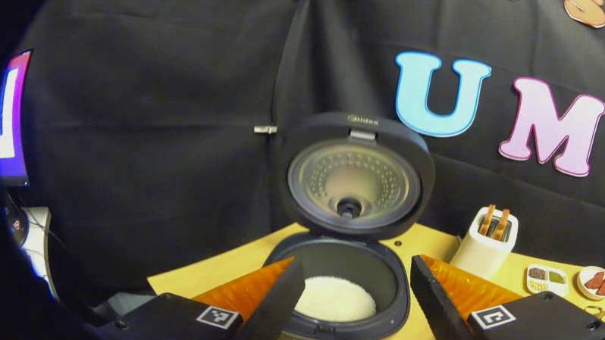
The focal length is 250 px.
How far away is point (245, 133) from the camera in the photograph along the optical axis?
38.72 inches

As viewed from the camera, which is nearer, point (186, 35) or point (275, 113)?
point (186, 35)

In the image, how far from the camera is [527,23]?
1.227ft

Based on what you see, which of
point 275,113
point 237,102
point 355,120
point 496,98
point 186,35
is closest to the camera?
point 355,120

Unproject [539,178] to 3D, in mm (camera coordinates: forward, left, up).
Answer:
(482, -720, -52)

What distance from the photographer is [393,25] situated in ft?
2.306

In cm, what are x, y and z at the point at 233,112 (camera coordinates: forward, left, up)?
(90.7, 28.2, 24.7)

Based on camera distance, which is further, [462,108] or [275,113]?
[275,113]

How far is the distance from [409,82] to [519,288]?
82.7 centimetres

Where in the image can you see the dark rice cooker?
[335, 319]

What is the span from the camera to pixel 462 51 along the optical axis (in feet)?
1.875

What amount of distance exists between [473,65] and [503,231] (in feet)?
1.922

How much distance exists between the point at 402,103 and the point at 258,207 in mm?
809

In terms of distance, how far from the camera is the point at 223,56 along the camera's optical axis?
77.7cm

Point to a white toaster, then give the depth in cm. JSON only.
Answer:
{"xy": [486, 244], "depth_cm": 39.2}

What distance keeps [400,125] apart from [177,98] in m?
0.745

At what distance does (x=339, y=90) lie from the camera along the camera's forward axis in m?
0.869

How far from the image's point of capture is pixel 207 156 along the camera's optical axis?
2.912 ft

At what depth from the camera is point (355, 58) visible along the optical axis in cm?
82.7
